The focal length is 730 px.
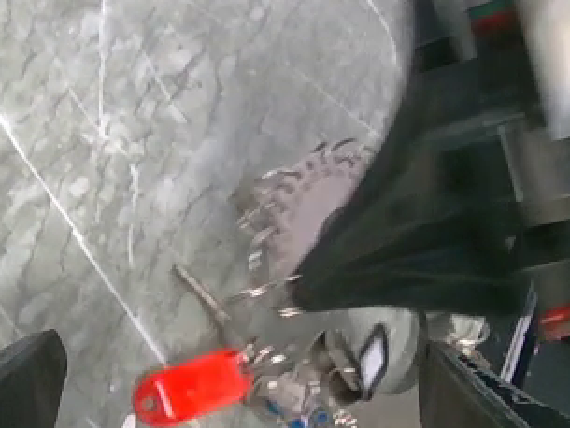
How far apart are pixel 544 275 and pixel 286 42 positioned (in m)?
0.23

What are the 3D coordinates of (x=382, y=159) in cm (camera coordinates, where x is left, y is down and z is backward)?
(-2.9, -1.6, -22.0)

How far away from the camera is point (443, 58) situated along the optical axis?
18.0 cm

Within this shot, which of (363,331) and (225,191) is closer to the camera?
(363,331)

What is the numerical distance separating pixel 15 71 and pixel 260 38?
0.13 metres

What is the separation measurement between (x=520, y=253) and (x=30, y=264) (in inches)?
7.12

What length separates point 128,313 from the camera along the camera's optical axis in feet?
0.96

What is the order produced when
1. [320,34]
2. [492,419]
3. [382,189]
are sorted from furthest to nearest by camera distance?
[320,34] → [382,189] → [492,419]

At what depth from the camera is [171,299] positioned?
11.94 inches

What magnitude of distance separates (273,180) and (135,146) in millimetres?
62

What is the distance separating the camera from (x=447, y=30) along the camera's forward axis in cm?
17.6

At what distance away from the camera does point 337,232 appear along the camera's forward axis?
0.24 meters

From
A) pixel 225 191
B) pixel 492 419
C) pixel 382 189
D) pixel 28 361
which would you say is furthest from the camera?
pixel 225 191

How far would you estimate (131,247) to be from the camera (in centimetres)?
30.3

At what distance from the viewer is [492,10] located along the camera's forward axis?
6.78 inches

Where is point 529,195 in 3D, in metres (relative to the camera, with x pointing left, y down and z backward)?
(-0.058, -0.004, -0.175)

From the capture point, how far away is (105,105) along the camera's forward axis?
0.32 meters

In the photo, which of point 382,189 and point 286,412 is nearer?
point 382,189

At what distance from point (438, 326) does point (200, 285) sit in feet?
0.34

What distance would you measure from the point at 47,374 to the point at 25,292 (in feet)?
0.48

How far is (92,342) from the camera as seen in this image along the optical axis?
280 millimetres

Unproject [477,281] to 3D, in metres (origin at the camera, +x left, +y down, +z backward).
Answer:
(-0.058, 0.021, -0.223)
